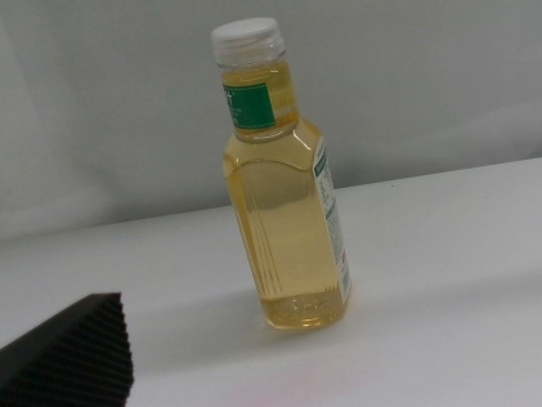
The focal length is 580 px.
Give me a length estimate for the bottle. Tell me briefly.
About 20.3 cm, I think.
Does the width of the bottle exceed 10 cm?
no
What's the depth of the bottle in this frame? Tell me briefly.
Depth: 33.3 cm.
